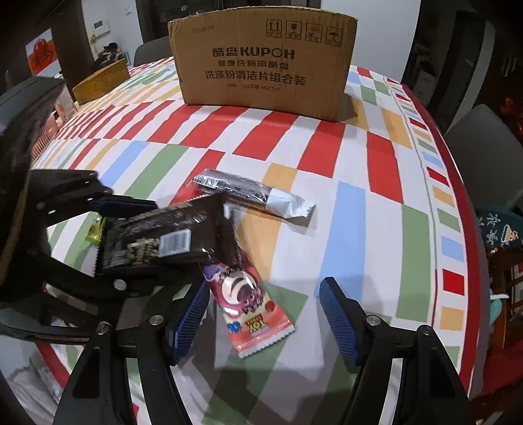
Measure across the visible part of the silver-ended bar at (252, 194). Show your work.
Physical size ≈ 2.0 cm
Opposite edges: (249, 206), (257, 182)
Apparent size = sqrt((257 - 249)^2 + (206 - 182)^2) = 25 px
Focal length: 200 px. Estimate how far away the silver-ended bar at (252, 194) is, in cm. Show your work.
Depth = focal length * physical size / apparent size = 200 * 2.0 / 25 = 16.0 cm
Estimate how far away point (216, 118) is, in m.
0.236
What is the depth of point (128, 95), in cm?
34.1
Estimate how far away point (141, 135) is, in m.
0.231
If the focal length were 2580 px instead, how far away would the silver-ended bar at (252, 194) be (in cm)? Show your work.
Depth = focal length * physical size / apparent size = 2580 * 2.0 / 25 = 206.4 cm
